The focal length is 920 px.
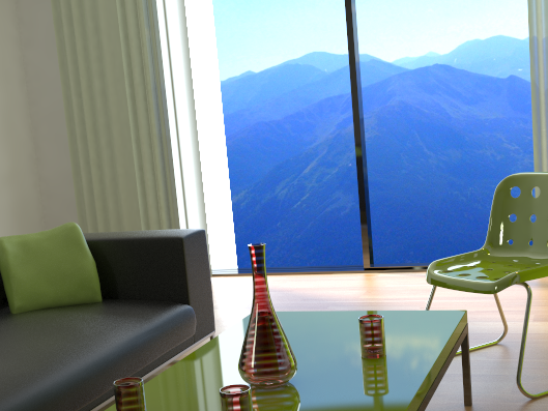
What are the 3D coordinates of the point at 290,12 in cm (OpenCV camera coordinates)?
(21, -246, 1198)

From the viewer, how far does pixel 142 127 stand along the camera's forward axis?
6.27 meters

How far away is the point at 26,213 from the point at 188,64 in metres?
1.64

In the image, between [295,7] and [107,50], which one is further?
[295,7]

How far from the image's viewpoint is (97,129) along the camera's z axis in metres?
6.42

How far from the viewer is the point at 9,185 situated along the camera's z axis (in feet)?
21.1

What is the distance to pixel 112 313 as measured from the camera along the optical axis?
11.8 feet

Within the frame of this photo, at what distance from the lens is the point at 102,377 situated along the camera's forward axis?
3.06 meters

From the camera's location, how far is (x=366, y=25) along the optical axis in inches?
469

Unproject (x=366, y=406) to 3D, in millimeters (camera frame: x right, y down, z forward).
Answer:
(233, 508, 2304)

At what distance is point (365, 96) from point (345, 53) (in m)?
0.61

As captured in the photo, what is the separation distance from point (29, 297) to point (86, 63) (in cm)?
299

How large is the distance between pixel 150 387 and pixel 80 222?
407 centimetres

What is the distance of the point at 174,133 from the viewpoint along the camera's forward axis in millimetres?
6226

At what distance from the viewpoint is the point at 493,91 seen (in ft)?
38.2

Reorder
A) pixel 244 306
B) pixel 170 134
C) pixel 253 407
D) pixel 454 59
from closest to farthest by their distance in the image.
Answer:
pixel 253 407
pixel 244 306
pixel 170 134
pixel 454 59

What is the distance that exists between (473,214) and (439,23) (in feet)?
8.03

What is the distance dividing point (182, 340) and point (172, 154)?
8.81 feet

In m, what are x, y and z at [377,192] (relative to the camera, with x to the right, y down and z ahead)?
(1.35, -0.17, 12.14)

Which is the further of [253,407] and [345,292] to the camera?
[345,292]

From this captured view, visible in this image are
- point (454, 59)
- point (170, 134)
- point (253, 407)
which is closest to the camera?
point (253, 407)

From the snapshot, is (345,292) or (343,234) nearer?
(345,292)

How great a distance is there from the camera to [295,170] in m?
12.2
